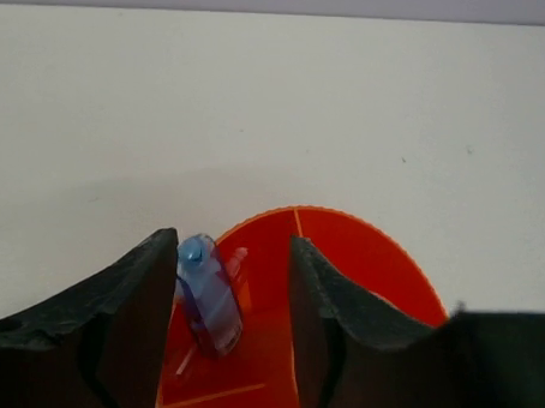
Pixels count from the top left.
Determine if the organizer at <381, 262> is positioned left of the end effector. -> No
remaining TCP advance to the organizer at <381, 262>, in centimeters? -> About 4.7 cm.
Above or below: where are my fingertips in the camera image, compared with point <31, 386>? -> The fingertips appear above point <31, 386> in the camera image.
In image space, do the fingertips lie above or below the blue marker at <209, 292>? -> The fingertips appear above the blue marker at <209, 292> in the image.
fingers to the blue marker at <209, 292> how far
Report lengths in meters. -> That's about 0.036 m.
